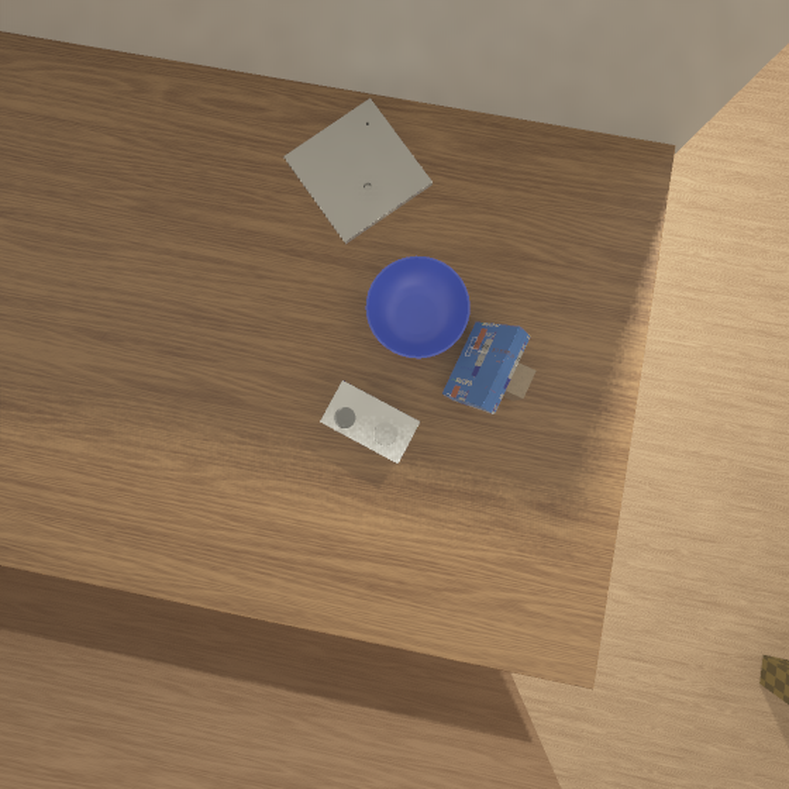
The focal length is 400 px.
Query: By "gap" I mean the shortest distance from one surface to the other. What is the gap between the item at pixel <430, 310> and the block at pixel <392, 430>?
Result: around 0.07 meters
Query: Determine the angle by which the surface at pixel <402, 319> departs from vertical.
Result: around 89°
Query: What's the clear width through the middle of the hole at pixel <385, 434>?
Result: around 0.03 meters
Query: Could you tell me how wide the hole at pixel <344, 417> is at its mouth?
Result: around 0.03 meters
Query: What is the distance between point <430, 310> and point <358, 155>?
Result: around 0.27 meters
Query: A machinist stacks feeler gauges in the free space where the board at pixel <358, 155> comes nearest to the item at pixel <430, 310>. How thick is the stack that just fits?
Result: around 0.09 meters
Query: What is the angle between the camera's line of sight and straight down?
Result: around 4°
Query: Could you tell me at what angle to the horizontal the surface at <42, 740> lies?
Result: around 90°
